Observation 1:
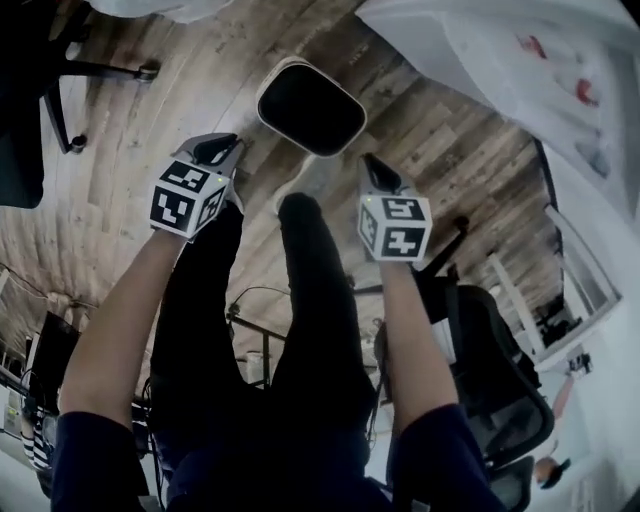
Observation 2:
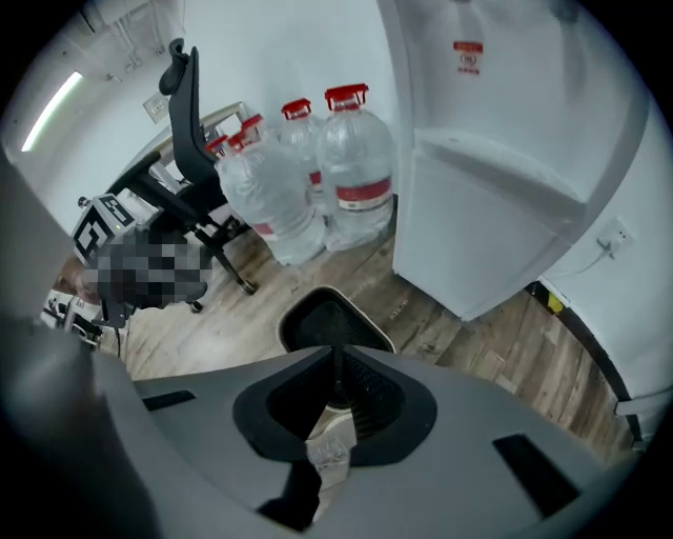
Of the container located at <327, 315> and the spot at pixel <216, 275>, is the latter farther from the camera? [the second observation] yes
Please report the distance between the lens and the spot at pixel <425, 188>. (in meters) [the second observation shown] about 0.226 m
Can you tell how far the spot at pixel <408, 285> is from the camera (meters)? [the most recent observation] about 0.512 m
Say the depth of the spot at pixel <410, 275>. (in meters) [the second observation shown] about 0.465 m
